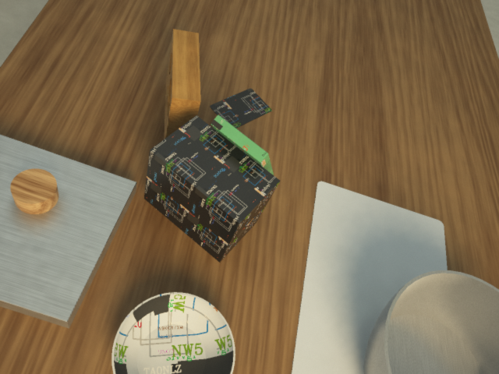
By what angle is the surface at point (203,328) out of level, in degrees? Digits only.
42
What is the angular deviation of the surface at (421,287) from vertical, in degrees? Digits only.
12
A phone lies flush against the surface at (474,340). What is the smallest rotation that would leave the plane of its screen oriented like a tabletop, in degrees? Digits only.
69
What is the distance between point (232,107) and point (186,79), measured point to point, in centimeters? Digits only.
13.9
